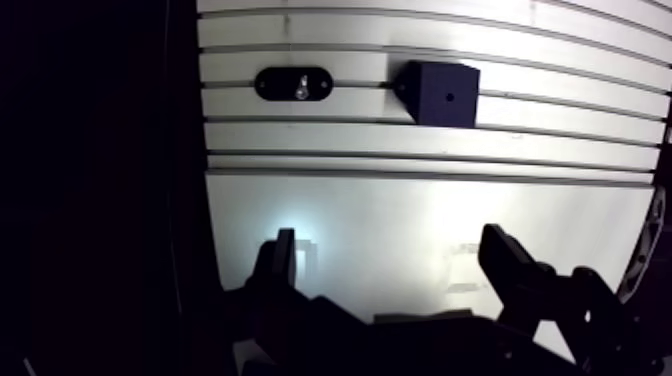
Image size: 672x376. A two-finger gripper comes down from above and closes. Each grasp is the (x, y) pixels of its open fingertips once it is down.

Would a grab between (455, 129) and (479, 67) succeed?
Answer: Yes

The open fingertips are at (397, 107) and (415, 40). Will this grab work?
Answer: No

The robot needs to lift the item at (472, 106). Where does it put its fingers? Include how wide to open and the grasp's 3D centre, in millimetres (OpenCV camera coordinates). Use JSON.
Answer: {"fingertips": [[413, 126], [417, 56]], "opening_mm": 90, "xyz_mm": [118, -125, 460]}

